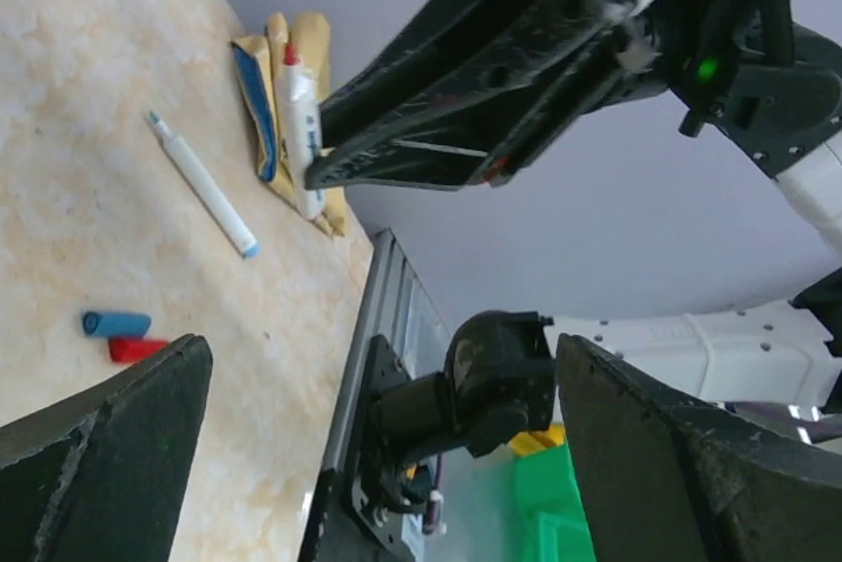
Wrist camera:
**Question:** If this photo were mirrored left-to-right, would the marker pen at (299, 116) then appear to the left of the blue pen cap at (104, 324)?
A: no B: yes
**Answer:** B: yes

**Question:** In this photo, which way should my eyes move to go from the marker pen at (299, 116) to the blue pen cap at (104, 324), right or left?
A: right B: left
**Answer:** B: left

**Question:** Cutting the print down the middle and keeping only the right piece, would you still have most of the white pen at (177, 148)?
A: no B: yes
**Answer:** A: no

